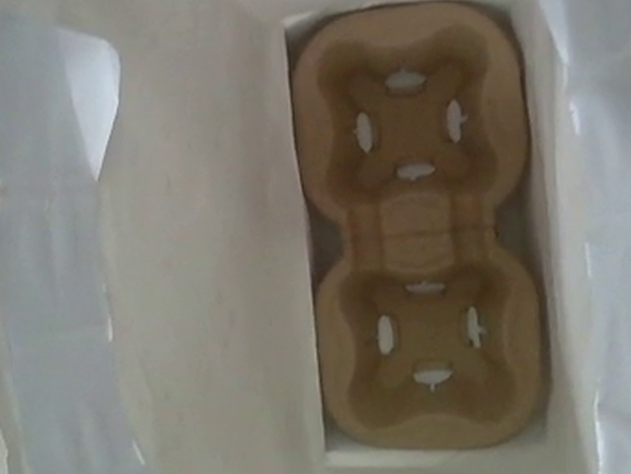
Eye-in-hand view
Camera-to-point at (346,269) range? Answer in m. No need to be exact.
0.36

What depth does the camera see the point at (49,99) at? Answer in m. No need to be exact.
0.16

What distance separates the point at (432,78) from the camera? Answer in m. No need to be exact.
0.38

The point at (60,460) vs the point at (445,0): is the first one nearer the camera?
yes

